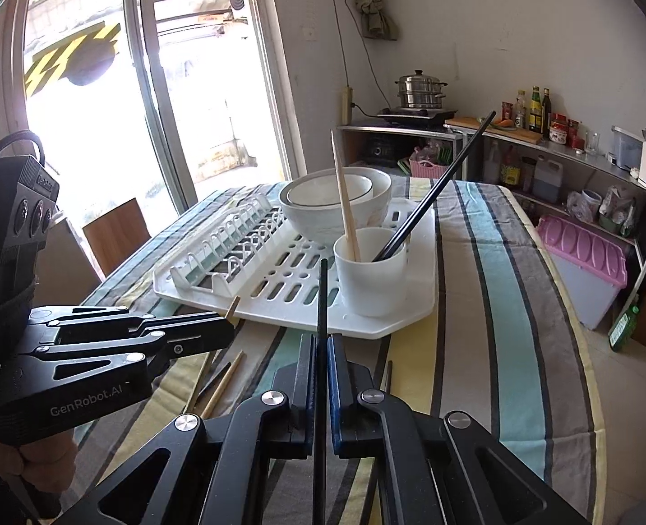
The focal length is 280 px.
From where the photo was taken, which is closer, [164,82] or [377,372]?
[377,372]

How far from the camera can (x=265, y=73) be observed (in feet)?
4.025

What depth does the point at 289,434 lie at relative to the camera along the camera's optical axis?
6.7 centimetres

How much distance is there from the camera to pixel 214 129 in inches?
70.35

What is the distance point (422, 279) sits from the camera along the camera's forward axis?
0.284 m

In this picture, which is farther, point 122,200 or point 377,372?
point 122,200

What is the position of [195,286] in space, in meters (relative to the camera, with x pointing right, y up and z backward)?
(-0.176, -0.032, -0.356)

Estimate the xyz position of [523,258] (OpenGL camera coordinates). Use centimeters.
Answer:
(27.3, 0.8, -30.7)

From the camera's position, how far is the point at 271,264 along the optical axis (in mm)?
370

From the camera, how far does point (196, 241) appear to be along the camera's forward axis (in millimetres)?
458

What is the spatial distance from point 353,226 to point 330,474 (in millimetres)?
224

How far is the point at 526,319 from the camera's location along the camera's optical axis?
23.1cm

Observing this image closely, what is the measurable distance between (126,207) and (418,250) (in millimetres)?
1183

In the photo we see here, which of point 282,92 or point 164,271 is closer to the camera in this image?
point 164,271

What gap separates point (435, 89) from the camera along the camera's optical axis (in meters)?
1.166

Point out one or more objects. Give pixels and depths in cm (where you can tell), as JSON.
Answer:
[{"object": "striped tablecloth", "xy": [514, 331], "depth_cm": 22.3}, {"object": "metal counter shelf", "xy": [569, 151]}, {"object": "black chopstick", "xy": [321, 313]}]

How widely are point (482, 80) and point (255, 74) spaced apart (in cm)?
128.7

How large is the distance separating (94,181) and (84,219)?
0.583ft
